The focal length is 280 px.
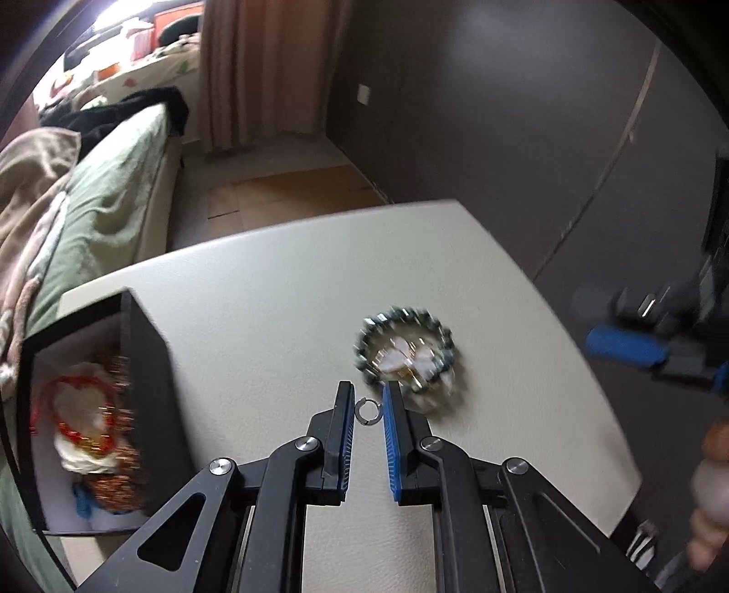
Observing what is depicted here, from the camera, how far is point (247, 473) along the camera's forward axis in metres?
0.063

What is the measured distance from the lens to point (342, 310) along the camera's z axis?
0.187 metres

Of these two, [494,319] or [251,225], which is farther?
[251,225]

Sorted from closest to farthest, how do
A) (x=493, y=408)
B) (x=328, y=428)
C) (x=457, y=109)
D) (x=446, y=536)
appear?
(x=446, y=536) < (x=328, y=428) < (x=493, y=408) < (x=457, y=109)

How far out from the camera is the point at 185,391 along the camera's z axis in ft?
0.449

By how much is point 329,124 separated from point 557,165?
4.309 feet

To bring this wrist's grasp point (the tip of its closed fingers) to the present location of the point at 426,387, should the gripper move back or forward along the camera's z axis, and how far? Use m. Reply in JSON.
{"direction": "forward", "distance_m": 0.029}

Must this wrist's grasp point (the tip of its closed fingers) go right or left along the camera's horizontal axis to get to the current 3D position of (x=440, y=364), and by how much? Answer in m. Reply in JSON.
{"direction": "right", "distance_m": 0.044}

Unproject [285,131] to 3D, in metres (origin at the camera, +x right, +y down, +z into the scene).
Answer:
(-0.434, -0.995, 1.217)

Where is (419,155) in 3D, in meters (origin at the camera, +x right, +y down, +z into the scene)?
(0.170, -0.520, 0.788)

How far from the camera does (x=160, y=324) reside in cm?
15.6

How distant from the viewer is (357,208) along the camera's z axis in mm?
987

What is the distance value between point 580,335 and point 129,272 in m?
0.735

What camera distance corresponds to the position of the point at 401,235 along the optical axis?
239 mm

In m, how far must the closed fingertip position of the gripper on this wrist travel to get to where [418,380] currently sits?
0.042

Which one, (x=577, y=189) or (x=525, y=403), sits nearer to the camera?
(x=525, y=403)

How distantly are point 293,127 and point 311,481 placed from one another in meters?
1.603

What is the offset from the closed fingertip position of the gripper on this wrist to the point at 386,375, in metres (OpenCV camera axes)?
(0.012, -0.001, 0.030)

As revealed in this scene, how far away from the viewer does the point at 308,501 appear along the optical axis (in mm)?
61

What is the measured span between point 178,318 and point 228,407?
0.075m

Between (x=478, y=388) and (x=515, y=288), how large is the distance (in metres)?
0.108

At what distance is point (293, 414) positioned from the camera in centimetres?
14.4

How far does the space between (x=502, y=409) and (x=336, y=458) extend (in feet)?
0.448

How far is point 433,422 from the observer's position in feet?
0.502

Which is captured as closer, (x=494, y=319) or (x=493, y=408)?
(x=493, y=408)

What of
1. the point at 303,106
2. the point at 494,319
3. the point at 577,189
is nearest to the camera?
the point at 494,319

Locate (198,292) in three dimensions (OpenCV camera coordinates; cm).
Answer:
(-12.1, -1.8, 17.6)
